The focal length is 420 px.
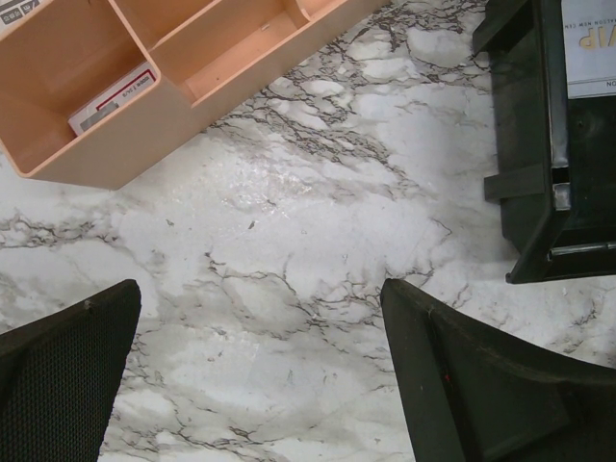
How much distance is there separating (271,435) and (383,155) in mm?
200

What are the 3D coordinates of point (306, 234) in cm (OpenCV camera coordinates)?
(-0.1, 0.2, 27.3)

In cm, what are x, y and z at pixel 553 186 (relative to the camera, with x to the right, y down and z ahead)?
(10.8, -2.0, 19.1)

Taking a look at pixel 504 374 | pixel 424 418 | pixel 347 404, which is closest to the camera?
pixel 504 374

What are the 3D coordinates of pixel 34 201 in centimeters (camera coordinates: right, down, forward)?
(-19.1, -2.1, 27.7)

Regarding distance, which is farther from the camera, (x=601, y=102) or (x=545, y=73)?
(x=601, y=102)

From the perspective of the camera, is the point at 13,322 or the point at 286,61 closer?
the point at 286,61

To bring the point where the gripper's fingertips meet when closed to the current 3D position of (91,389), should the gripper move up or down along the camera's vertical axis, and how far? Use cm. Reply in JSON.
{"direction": "down", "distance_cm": 2.1}

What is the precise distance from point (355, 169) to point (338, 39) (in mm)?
84

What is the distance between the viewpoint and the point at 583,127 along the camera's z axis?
26.5 centimetres

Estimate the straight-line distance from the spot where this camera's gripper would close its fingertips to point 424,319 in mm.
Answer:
61

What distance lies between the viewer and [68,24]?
0.203m

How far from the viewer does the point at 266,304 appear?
0.903 ft

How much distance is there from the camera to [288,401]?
27.6 cm

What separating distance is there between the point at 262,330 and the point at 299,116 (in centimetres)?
14.2

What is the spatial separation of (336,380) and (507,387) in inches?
8.51

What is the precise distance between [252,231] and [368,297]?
87mm

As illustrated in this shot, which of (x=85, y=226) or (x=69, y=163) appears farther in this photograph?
(x=85, y=226)

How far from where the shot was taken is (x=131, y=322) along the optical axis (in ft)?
0.443

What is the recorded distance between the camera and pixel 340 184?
0.272 metres

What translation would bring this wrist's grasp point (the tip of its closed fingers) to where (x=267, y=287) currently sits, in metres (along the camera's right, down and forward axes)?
(-0.010, 0.017, 0.127)

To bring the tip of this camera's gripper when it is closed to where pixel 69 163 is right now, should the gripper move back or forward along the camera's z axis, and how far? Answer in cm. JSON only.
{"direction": "forward", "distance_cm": 5.2}

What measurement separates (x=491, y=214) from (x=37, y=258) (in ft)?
1.005

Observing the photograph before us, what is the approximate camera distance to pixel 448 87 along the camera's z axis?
0.883ft

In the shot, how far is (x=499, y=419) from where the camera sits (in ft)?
0.245

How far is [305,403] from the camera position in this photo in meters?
0.276

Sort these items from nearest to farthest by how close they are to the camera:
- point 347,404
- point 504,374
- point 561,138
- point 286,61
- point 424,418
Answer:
point 504,374
point 424,418
point 561,138
point 286,61
point 347,404
